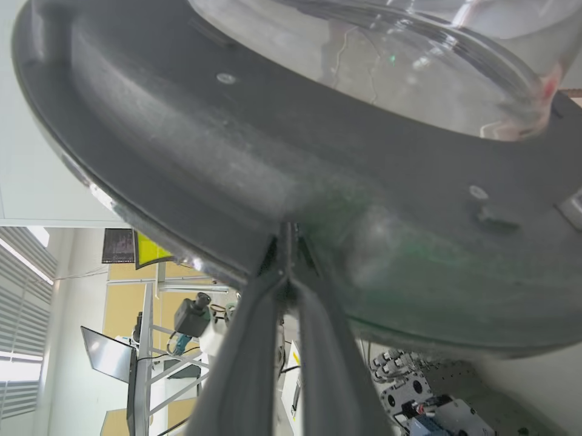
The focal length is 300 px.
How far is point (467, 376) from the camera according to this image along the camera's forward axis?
0.60m

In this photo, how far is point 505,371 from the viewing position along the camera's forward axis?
0.58 meters

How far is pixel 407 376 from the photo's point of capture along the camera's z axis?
0.63m

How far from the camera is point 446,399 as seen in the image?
57.4 centimetres
